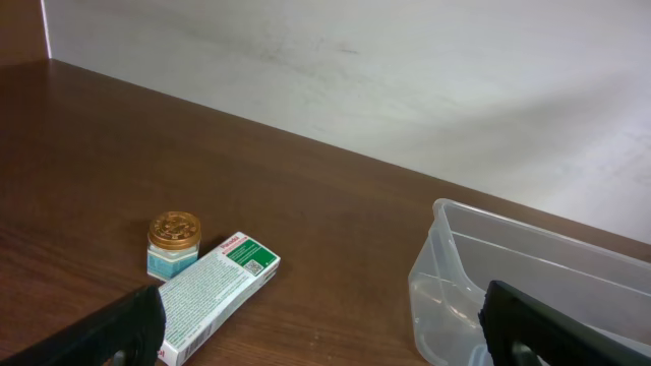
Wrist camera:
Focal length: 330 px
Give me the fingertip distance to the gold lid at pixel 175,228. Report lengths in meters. 0.210 meters
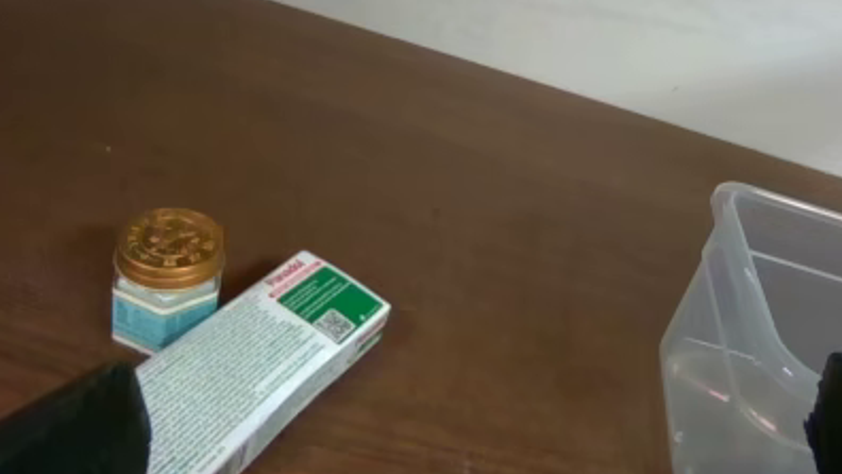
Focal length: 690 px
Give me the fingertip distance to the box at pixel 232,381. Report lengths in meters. 0.185 meters
